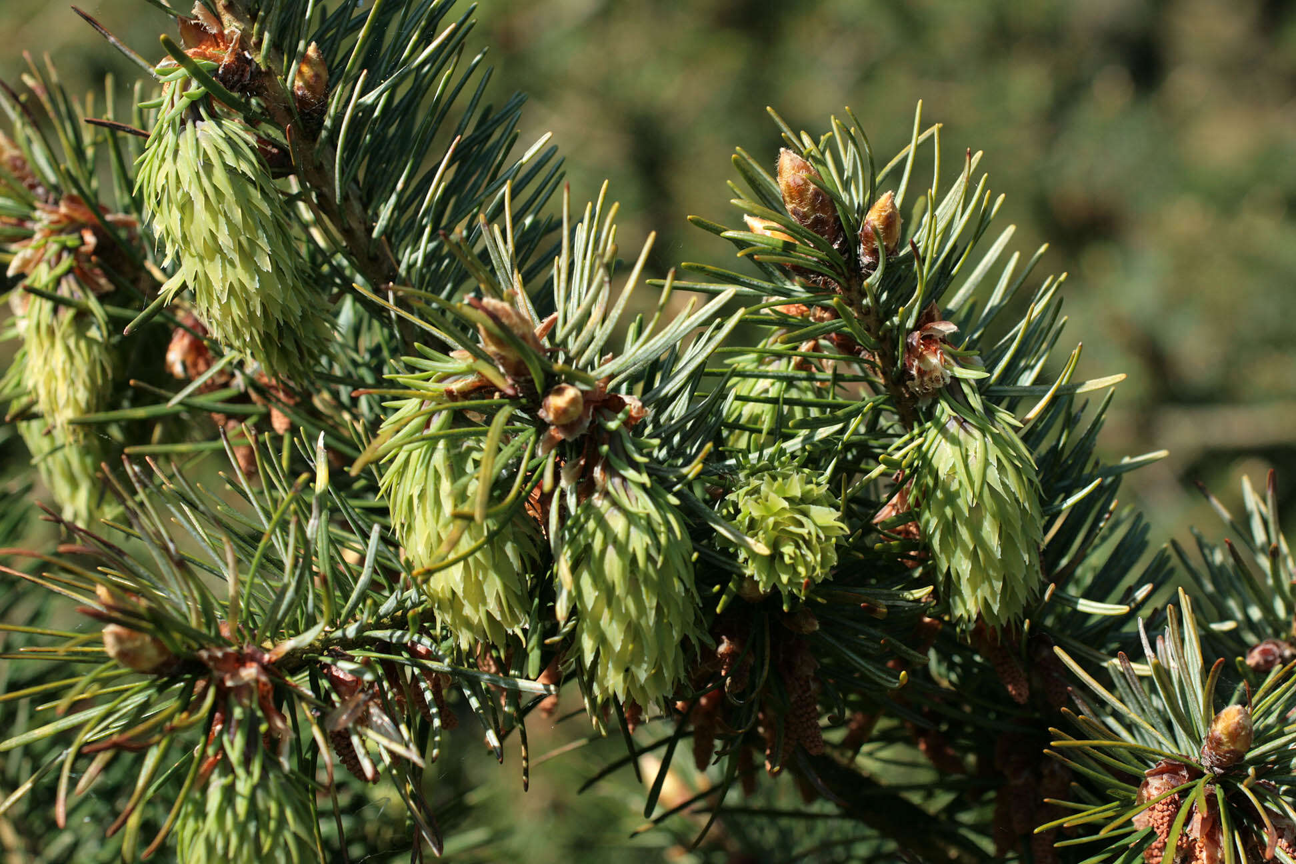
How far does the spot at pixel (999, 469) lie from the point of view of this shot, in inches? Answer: Depth: 6.1 in.
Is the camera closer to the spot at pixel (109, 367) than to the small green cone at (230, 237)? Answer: nope
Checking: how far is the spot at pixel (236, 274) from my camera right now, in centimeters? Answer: About 15.1 cm from the camera.
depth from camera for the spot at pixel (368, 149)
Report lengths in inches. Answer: It's roughly 6.8 in from the lens.
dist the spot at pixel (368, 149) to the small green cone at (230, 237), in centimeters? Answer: approx 2.9 cm
